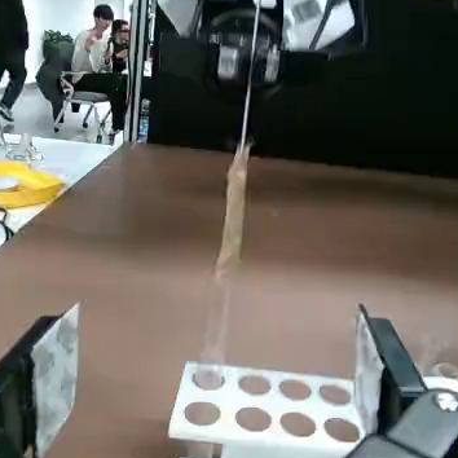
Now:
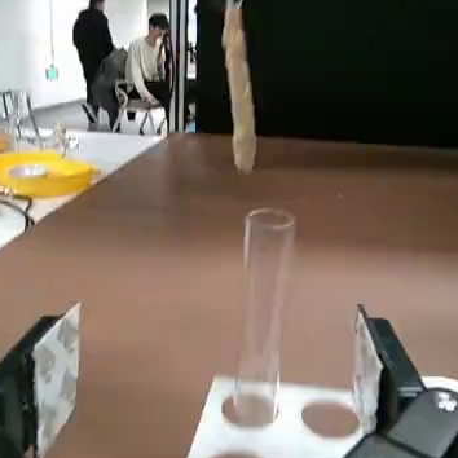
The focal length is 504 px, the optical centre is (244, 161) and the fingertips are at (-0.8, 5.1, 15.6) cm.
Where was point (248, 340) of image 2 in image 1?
[208, 342]
